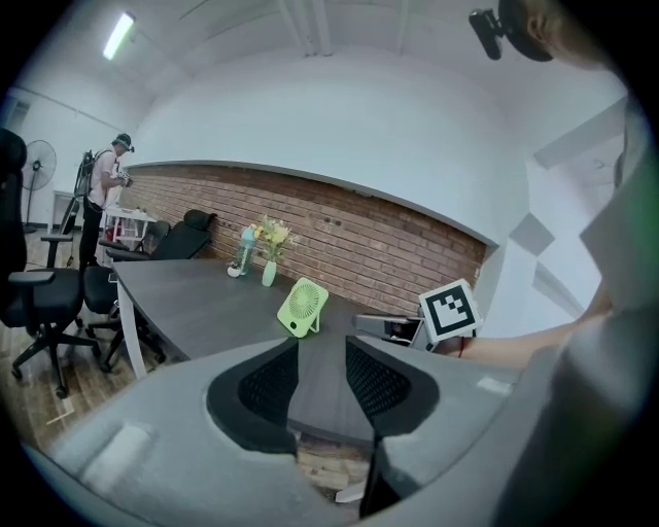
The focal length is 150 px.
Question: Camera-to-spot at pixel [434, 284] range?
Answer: 36.3 inches

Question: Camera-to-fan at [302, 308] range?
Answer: 18.6 inches

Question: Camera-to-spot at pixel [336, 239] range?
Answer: 39.6 inches

